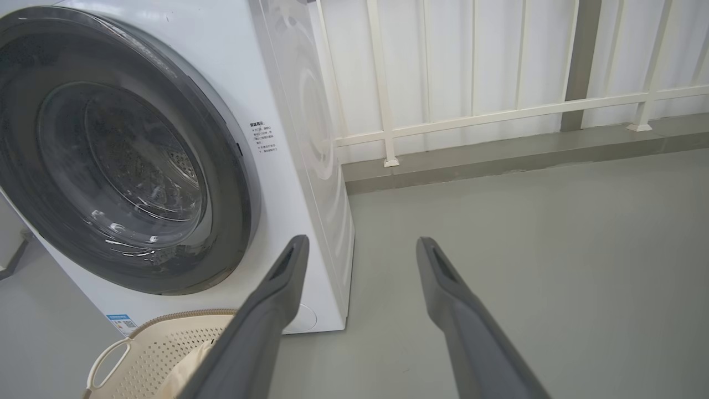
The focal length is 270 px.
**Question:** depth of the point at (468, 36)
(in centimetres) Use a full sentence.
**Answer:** Along the camera's viewing axis, the point at (468, 36) is 105.2 cm out.

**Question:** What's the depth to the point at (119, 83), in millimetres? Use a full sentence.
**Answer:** Measured from the camera, the point at (119, 83) is 359 mm away.

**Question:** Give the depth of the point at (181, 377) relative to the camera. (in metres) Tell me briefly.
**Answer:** The point at (181, 377) is at a depth of 0.468 m.

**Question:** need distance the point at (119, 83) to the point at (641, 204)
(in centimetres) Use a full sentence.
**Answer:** The vector from the point at (119, 83) to the point at (641, 204) has a length of 130.3 cm.

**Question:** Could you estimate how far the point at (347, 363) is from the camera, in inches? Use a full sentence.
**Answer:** Along the camera's viewing axis, the point at (347, 363) is 21.7 in out.

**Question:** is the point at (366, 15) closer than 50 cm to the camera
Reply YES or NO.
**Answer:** NO

